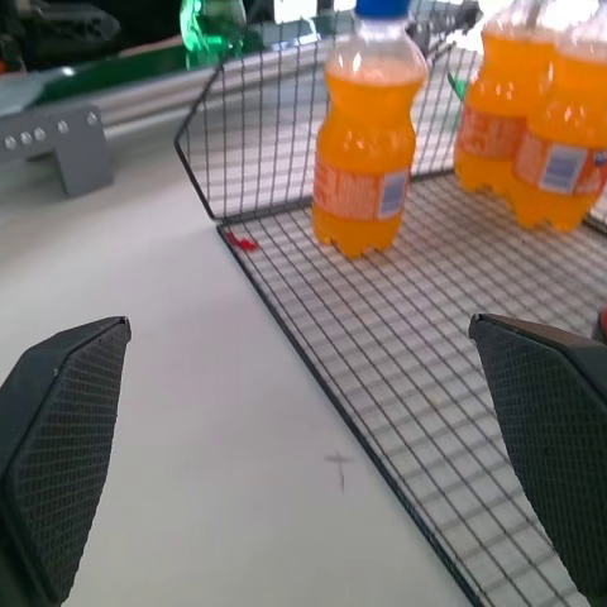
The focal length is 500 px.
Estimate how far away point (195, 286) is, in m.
0.323
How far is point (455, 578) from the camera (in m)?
0.187
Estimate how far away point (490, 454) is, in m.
0.229
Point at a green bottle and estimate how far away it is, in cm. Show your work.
Pixel: (210, 24)
Opposite edges: (181, 29), (243, 29)
Span in the image = 243 − 181 = 62 px
Real span ≈ 6.3 cm
Depth = focal length × real span ÷ span in the image = 500 × 6.3 ÷ 62 = 50.8 cm
